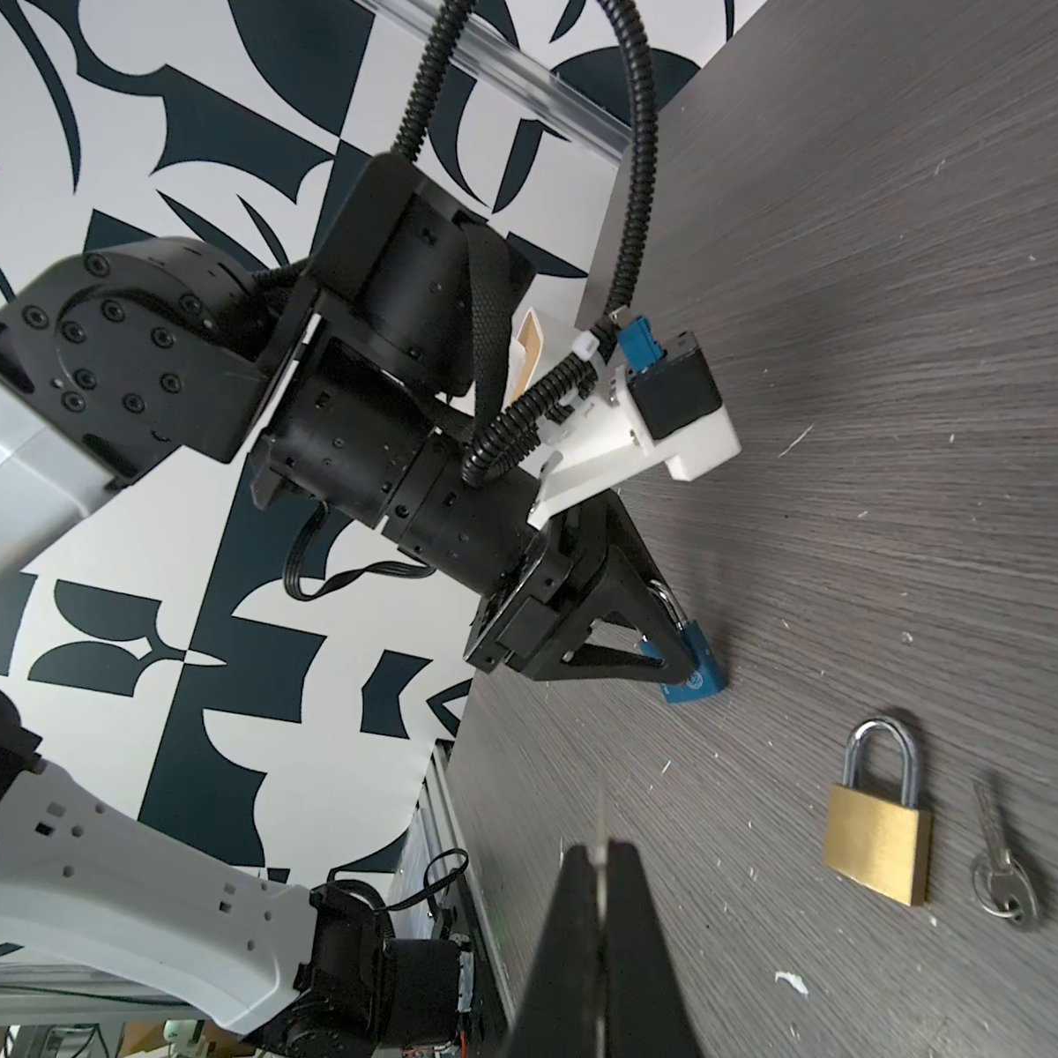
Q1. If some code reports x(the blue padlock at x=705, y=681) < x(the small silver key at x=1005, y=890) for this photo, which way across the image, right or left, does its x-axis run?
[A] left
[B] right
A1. B

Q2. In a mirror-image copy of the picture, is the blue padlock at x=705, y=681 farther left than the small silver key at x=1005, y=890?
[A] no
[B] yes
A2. A

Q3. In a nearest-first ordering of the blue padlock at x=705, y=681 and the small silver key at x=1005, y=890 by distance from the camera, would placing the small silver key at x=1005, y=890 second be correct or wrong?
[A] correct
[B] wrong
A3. B

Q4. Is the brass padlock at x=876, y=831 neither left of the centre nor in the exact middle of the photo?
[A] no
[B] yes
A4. B

